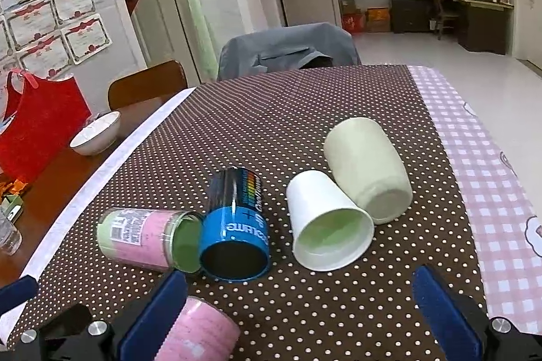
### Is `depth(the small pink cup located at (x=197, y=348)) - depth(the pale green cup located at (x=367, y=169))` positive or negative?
negative

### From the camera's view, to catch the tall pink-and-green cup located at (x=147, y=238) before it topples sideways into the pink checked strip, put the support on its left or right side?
right

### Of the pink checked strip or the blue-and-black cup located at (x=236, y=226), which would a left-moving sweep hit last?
the blue-and-black cup

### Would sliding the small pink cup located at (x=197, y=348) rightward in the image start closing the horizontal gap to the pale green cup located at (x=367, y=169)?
yes

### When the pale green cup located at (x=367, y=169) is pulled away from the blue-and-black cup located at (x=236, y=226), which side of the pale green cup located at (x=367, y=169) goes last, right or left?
left

